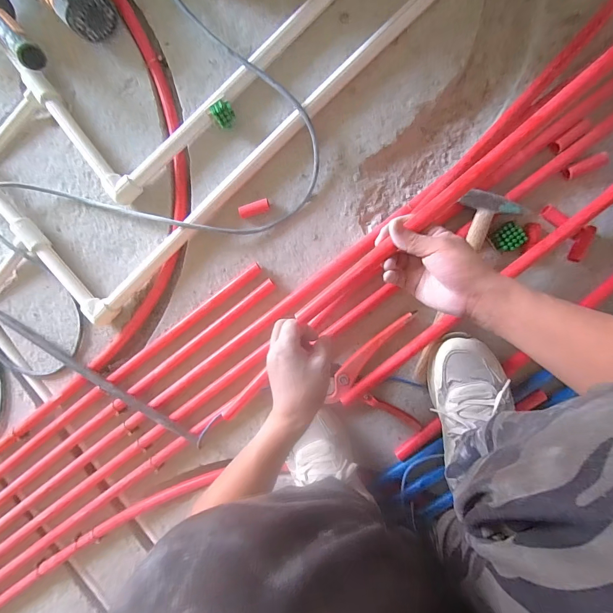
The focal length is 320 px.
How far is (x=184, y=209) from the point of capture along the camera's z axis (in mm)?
578

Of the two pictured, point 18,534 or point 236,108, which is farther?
point 18,534

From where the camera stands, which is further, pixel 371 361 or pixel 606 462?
pixel 371 361

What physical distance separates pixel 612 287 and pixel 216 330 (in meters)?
0.640

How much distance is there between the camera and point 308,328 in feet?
1.450

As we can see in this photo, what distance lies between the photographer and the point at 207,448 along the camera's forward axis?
592mm

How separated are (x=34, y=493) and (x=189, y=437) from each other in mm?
367

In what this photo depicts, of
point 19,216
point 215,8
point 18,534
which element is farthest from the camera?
point 18,534

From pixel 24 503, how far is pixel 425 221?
2.965 feet

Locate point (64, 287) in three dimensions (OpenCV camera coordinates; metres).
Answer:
(-0.447, -0.034, 0.591)

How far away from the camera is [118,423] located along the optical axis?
604 millimetres

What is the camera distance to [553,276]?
51.1cm

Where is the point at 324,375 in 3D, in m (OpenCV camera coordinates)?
(0.022, 0.086, 0.398)

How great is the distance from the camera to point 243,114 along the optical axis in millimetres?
538

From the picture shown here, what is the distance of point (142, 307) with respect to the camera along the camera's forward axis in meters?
0.605

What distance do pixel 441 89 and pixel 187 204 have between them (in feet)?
1.514

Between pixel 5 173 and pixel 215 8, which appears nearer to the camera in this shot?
pixel 215 8

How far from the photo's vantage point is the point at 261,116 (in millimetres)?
536

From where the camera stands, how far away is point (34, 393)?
633 mm

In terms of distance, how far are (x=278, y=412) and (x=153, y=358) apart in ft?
1.071

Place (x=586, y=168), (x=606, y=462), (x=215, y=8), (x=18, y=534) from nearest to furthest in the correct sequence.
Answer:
(x=606, y=462), (x=586, y=168), (x=215, y=8), (x=18, y=534)

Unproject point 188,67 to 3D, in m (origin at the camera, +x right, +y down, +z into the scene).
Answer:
(-0.202, -0.410, 0.550)

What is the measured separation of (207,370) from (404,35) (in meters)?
0.638
